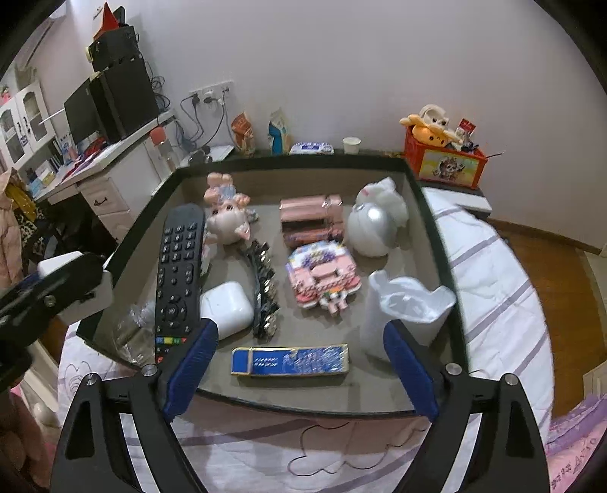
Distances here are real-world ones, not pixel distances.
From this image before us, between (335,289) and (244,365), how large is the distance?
0.085 meters

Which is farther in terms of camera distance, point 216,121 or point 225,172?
point 216,121

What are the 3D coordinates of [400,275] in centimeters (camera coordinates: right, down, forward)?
(8.9, 1.4, 19.3)

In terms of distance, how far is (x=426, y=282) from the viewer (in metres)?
0.162

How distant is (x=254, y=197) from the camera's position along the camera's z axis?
277 millimetres

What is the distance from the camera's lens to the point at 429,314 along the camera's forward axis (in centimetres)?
11.7

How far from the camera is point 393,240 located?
189 millimetres

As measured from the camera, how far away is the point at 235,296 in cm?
17.6

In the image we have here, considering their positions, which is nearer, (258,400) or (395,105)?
(258,400)

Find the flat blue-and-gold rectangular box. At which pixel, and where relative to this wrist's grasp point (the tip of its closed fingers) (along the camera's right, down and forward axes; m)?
(290, 361), offset (-0.007, 0.030, 0.014)

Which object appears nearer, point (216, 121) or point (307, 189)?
point (307, 189)

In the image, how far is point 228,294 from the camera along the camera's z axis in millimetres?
177

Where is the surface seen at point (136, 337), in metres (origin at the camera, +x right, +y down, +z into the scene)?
(-0.147, 0.070, 0.165)

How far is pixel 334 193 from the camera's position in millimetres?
261

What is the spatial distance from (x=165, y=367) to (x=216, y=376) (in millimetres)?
98

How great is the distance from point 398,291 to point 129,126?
3.851 feet

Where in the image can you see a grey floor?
[411, 256]

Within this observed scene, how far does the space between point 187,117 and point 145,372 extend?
1287 mm

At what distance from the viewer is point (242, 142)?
3.106 ft
